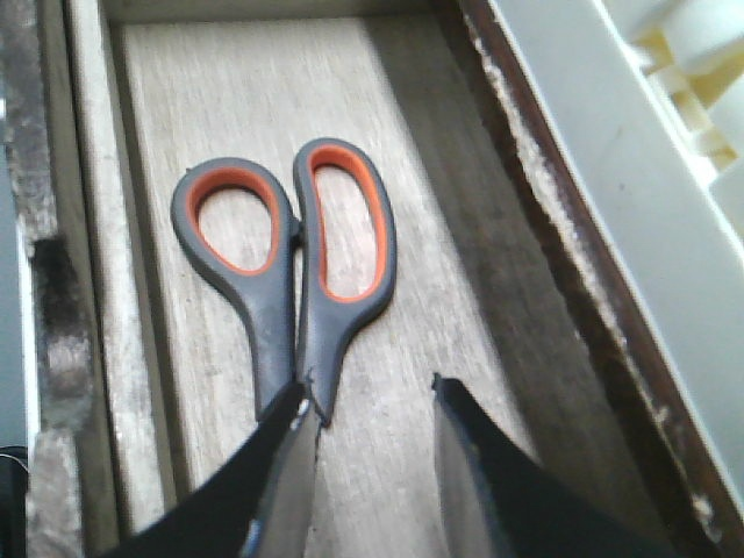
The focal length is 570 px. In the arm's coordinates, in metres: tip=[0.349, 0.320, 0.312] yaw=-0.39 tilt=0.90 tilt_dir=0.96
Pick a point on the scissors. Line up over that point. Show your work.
Scissors: pixel (262, 291)
Where the gripper would land: (320, 480)
Offset right in the picture: about -0.023 m
Offset up in the picture: about 0.056 m
Picture right, in the arm's axes = (cos(yaw), sin(yaw)) = (cos(-0.39), sin(-0.39)) = (0.925, -0.380)
Picture up, in the arm's axes = (-sin(yaw), cos(yaw)) = (0.380, 0.925)
Move = offset right * picture right + offset up * picture up = -0.023 * (0.925, -0.380) + 0.056 * (0.380, 0.925) = (0.000, 0.061) m
New position = tip + move = (0.349, 0.320) + (0.000, 0.061) = (0.349, 0.381) m
Length of the move = sqrt(0.000^2 + 0.061^2) = 0.061 m
Already lined up (within 0.02 m)? 0.061 >= 0.02, so no
